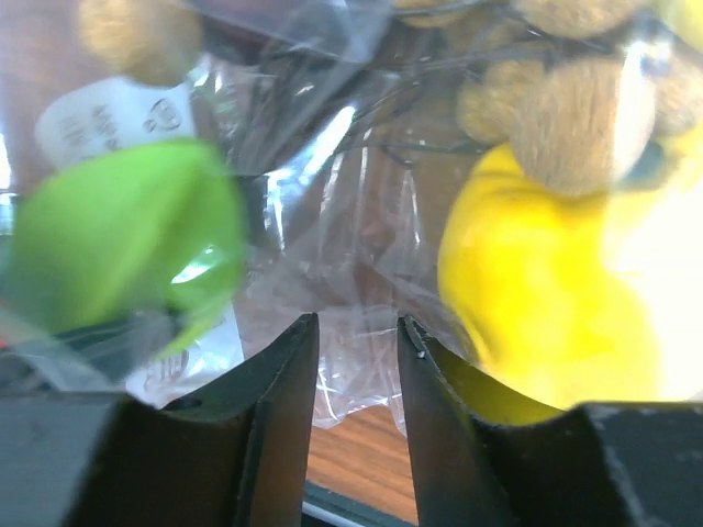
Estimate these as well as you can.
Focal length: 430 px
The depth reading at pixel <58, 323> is 12cm.
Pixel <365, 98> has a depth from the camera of 15cm.
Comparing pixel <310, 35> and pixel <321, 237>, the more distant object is pixel <321, 237>.
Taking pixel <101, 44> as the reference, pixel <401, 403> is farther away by 5cm.
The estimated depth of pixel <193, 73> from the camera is 15cm.
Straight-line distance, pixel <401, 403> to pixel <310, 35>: 15cm.
